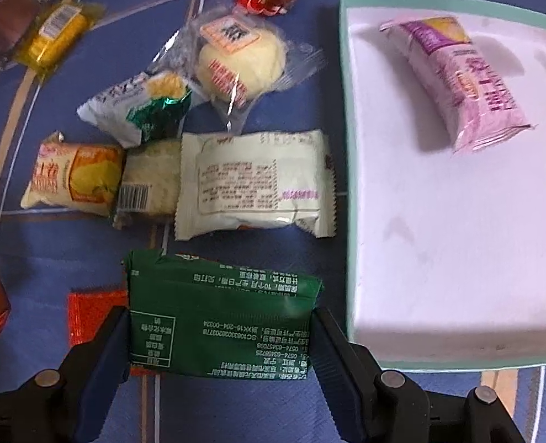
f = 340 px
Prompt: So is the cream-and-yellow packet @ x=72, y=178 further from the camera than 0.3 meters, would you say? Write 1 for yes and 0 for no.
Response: 0

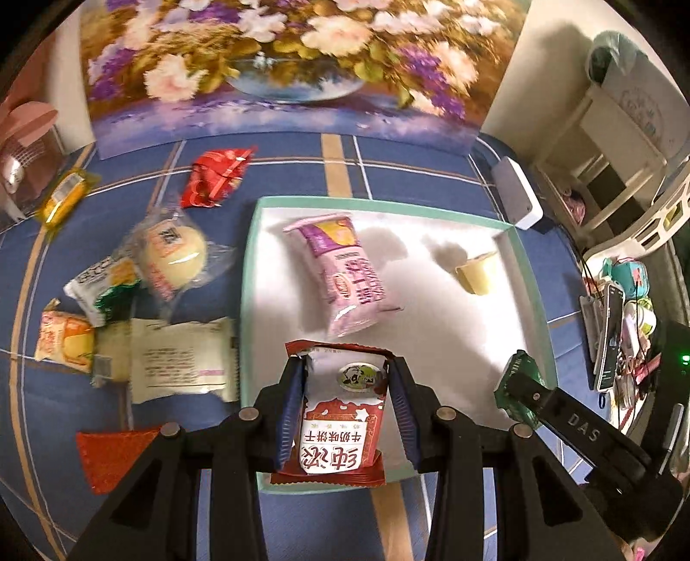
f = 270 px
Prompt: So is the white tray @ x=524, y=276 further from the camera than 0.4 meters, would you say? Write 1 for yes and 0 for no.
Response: 0

